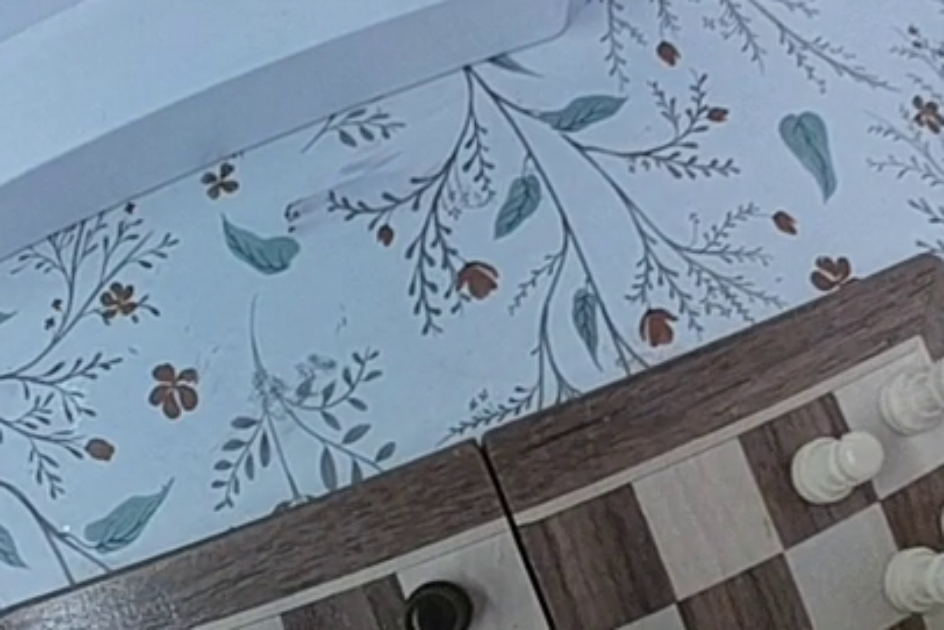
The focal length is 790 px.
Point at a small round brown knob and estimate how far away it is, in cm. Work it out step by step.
Location: (435, 614)
Edge pixels: (405, 614), (473, 614)
Size in pixels = 473 − 405 = 68 px
Real size ≈ 1.5 cm
Distance = focal length × real size / size in pixels = 790 × 1.5 / 68 = 17.4 cm
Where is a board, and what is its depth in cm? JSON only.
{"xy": [663, 582], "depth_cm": 17.2}
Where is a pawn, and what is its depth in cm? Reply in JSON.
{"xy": [828, 466], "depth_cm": 16.0}
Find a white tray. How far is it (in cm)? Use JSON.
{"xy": [75, 24], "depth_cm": 27.2}
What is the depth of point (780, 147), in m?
0.228
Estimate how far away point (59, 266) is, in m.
0.242
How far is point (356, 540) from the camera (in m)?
0.183
